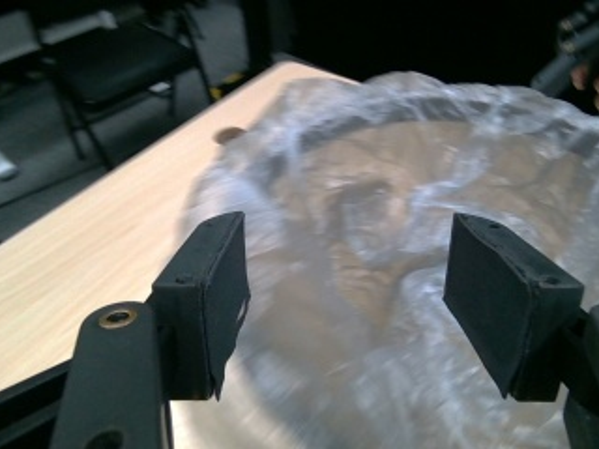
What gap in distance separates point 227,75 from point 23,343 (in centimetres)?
184.1

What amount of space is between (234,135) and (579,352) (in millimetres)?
627

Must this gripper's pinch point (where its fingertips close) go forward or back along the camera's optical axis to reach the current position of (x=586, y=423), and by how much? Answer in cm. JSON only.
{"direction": "back", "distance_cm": 5.0}

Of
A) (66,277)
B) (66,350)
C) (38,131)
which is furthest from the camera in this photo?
(38,131)

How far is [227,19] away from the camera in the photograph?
253.0cm

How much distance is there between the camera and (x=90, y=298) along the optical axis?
45.8 centimetres

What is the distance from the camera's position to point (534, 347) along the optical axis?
2.83 inches

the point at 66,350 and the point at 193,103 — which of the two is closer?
the point at 66,350

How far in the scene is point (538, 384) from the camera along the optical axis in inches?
2.91

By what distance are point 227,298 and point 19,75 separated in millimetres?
2612

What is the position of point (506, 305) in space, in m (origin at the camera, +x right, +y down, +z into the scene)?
(0.040, 0.016, 0.078)

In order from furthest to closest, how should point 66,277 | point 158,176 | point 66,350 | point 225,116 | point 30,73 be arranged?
point 30,73, point 225,116, point 158,176, point 66,277, point 66,350

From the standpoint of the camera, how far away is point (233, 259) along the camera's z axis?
0.296 ft

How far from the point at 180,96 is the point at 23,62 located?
89.8cm

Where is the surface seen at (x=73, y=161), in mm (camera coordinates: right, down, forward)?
(-917, -255, 1682)

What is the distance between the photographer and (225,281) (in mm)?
84

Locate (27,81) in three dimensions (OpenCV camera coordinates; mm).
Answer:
(-1406, -740, 2138)

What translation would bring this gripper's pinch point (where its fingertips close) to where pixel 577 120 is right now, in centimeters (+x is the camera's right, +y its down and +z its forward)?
(14.3, -6.6, 10.9)

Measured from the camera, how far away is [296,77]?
2.514ft

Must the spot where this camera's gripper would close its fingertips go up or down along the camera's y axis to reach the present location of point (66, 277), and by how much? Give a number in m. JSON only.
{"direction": "down", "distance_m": 0.055}

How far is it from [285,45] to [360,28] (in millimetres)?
417

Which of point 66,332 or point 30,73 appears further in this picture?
point 30,73

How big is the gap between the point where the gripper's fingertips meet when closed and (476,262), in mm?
35

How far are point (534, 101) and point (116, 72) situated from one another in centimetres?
131.4

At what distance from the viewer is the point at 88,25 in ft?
6.33

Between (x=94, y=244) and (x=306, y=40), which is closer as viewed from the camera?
(x=94, y=244)

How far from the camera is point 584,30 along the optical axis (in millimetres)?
273
